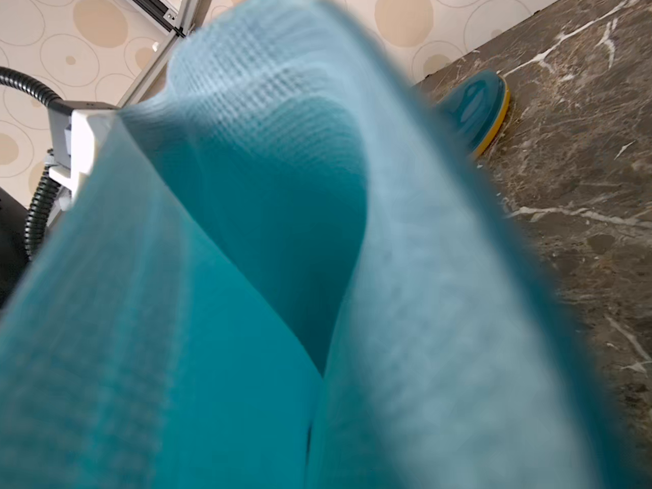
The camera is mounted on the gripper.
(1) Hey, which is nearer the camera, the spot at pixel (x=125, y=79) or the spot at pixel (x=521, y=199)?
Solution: the spot at pixel (x=521, y=199)
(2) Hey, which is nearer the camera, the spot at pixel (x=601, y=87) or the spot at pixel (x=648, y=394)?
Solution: the spot at pixel (x=648, y=394)
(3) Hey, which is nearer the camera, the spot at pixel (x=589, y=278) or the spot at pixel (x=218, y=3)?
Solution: the spot at pixel (x=589, y=278)
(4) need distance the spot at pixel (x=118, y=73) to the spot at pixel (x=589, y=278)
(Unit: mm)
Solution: 915 mm
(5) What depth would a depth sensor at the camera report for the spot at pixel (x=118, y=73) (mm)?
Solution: 756 mm
